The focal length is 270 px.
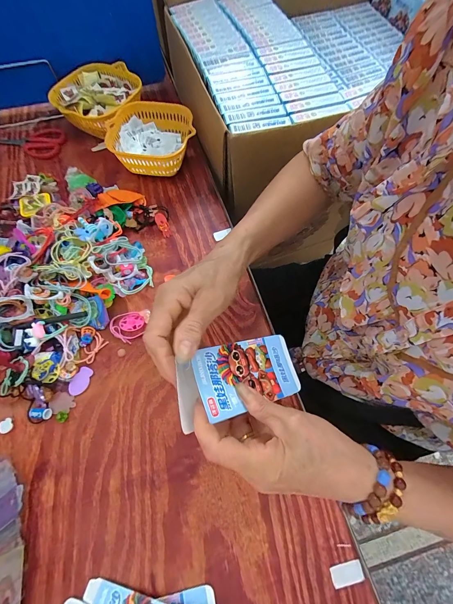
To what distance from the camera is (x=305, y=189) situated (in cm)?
32.6

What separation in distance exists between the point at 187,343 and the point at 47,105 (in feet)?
2.16

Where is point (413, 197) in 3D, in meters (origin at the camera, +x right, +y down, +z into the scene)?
(0.148, -0.083, 0.214)

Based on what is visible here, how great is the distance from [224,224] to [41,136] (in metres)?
0.42

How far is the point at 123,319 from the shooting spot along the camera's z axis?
1.238ft

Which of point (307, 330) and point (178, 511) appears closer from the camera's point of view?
point (178, 511)

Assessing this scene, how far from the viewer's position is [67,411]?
0.34m

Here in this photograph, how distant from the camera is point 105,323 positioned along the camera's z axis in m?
0.38

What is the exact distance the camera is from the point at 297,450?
0.670ft

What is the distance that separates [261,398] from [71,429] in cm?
24.6

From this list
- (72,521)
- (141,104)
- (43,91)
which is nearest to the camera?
(72,521)

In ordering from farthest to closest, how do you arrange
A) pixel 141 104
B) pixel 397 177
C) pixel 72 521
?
pixel 141 104 > pixel 72 521 > pixel 397 177

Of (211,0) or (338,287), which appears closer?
(338,287)

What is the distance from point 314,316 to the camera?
403 millimetres

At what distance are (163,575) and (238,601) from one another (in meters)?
0.08

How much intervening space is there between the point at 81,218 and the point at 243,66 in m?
0.35

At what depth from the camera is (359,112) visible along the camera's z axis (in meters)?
0.27

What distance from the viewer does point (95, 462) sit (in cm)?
31.4

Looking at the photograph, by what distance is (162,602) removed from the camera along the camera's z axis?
26.1 centimetres

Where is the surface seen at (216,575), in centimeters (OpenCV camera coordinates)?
(-1.1, 27.8, 27.5)

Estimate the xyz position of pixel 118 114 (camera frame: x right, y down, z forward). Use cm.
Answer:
(-18.9, -32.6, 47.2)

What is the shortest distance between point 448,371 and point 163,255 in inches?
14.71

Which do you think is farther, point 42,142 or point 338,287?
point 42,142
